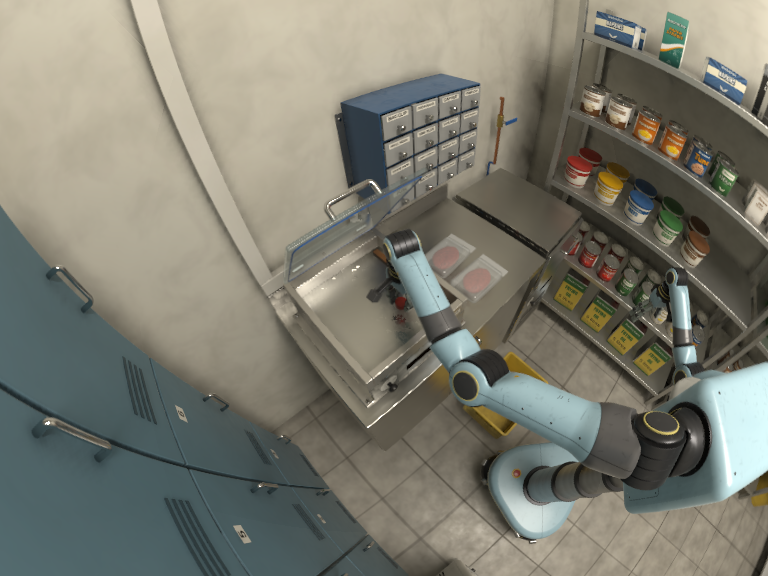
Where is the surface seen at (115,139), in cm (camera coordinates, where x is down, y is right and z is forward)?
(-31.4, -56.7, 43.1)

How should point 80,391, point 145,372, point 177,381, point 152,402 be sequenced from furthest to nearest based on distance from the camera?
point 177,381
point 145,372
point 152,402
point 80,391

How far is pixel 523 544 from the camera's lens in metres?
1.12

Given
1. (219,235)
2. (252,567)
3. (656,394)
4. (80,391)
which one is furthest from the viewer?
(656,394)

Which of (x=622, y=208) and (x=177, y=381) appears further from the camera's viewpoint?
(x=622, y=208)

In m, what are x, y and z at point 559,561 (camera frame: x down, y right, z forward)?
(1.450, 0.931, 1.007)

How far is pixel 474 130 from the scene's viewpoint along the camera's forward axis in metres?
0.95

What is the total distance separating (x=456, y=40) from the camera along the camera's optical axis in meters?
0.84

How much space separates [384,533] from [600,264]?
5.947 feet

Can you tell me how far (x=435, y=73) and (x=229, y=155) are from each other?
0.74 meters

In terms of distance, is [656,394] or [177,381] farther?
[656,394]

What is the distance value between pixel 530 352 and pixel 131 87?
7.134ft

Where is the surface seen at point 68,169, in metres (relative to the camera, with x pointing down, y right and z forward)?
(-0.250, -0.665, 0.379)

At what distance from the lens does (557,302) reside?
181.4 cm

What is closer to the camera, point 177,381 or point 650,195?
point 177,381

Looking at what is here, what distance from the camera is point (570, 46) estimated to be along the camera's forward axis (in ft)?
3.56

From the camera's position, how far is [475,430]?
155.4cm

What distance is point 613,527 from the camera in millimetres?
1041

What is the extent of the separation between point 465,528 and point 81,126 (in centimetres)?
206.4

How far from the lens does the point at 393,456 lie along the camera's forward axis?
1512 millimetres

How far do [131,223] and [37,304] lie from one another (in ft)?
1.23

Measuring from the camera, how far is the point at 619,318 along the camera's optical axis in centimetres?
168.0

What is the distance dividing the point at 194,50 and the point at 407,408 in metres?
1.24
